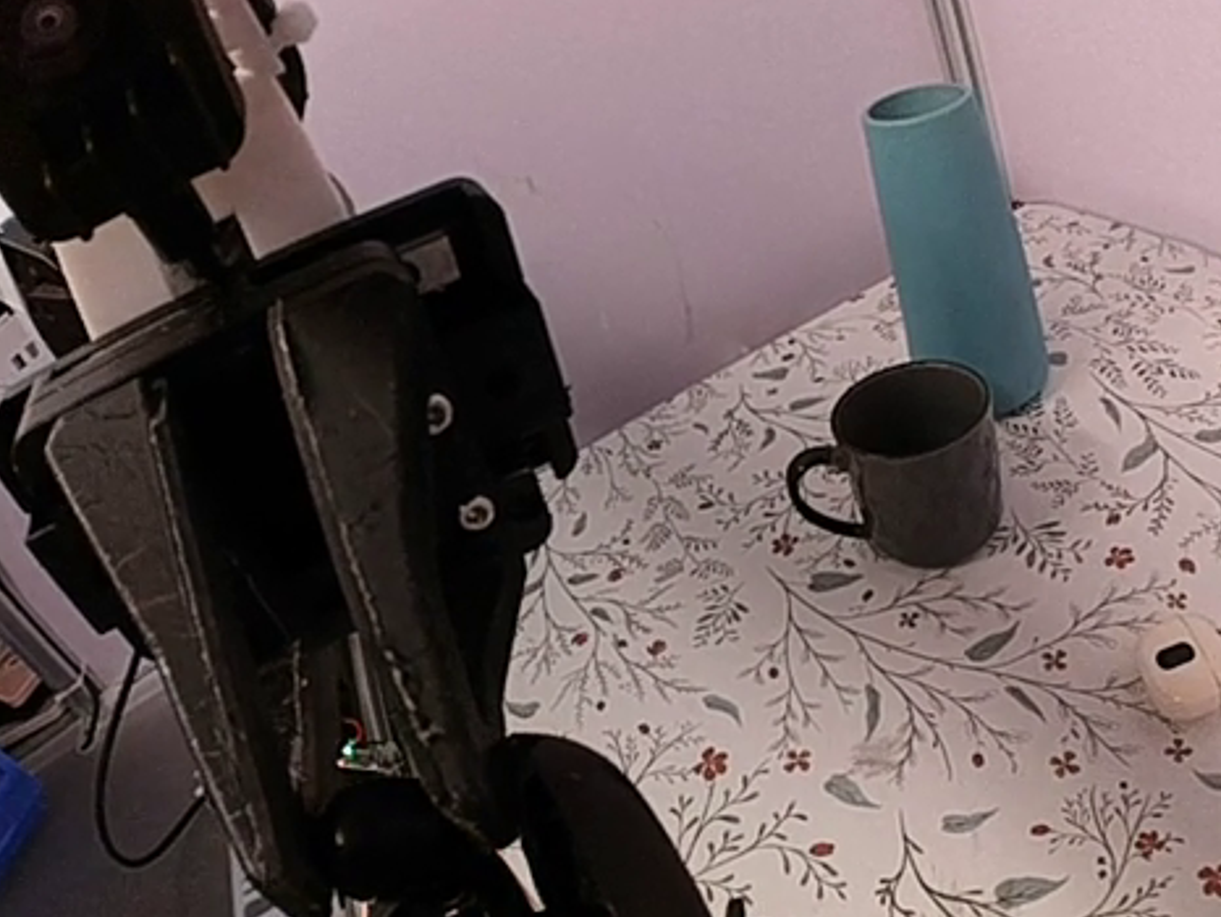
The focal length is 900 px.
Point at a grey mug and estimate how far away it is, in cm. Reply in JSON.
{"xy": [928, 475], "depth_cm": 45.1}
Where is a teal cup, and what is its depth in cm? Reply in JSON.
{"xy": [952, 234], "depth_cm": 50.2}
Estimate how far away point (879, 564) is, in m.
0.518
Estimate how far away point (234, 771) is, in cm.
8.9
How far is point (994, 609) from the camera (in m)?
0.459
